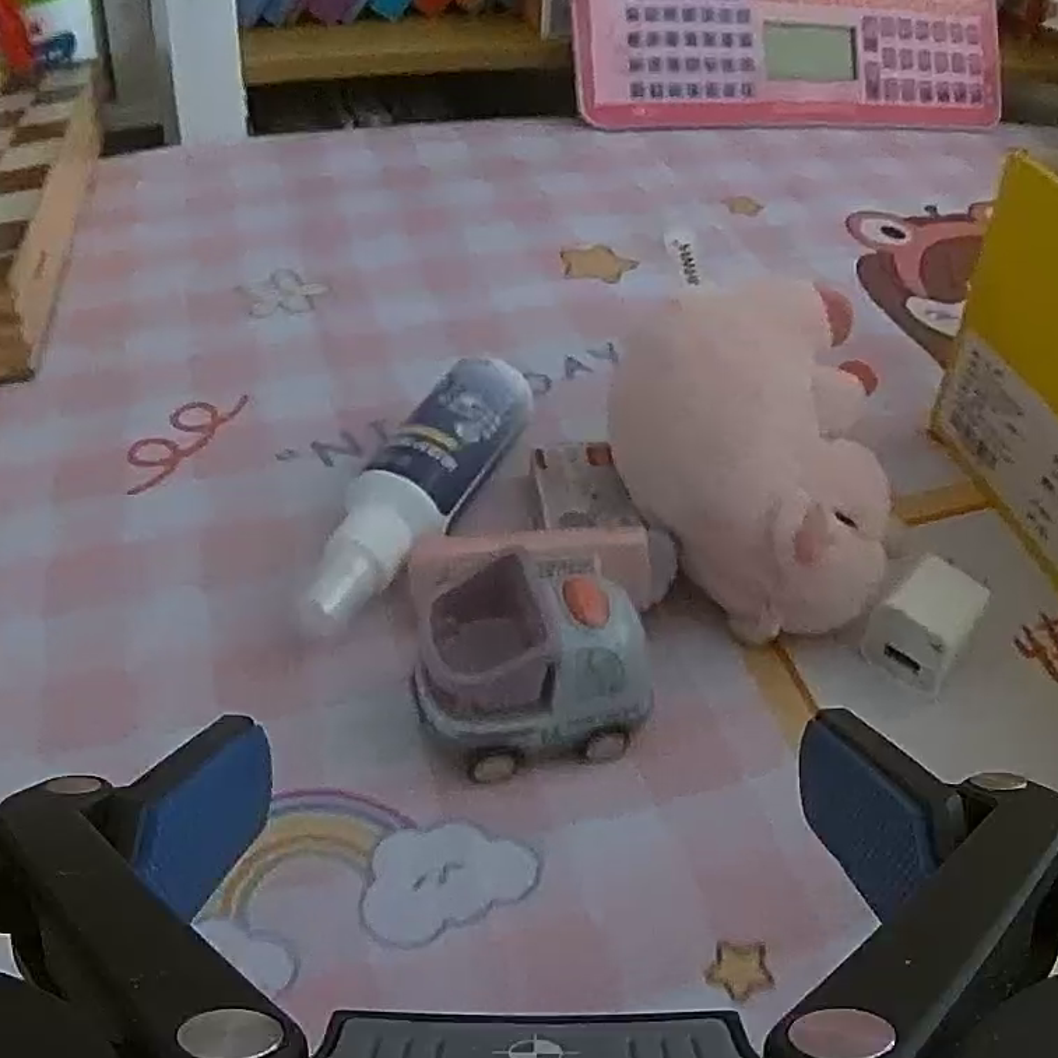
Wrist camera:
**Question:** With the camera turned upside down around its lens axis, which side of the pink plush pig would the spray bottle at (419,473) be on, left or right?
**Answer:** right

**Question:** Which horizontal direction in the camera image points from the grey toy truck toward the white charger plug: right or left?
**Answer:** right

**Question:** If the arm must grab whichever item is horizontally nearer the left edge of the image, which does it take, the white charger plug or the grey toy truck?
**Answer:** the grey toy truck

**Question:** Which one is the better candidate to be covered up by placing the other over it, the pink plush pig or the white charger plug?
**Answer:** the white charger plug

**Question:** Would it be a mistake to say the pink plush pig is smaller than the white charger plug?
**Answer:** yes

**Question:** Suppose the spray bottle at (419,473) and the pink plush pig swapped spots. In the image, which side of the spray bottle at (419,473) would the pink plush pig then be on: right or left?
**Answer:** left

